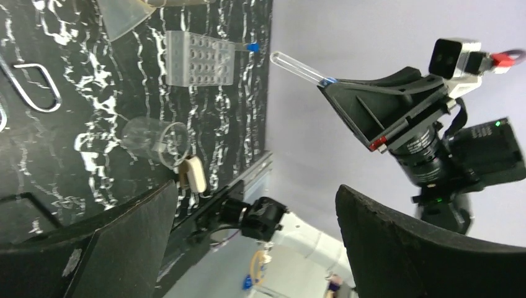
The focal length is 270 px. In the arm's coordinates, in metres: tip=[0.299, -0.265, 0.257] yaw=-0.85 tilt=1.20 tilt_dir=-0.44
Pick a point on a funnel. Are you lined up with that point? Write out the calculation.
Funnel: pixel (126, 13)
Spot straight below the gripper: (3, 120)
Gap right in the image: about 0.154 m
Gap up in the image: about 0.079 m
Image right, in the arm's axes = (cos(yaw), sin(yaw)) = (cos(-0.85), sin(-0.85)) = (0.660, -0.751)
Image up, in the arm's axes = (-sin(yaw), cos(yaw)) = (0.751, 0.660)
Move = gap right * image right + gap up * image up = 0.154 * (0.660, -0.751) + 0.079 * (0.751, 0.660) = (0.161, -0.064) m
Target = tip + move = (0.299, -0.265) + (0.161, -0.064) = (0.460, -0.329) m
Distance to move = sqrt(0.161^2 + (-0.064)^2) = 0.173 m
Lined up (within 0.02 m)? 0.173 >= 0.02, so no
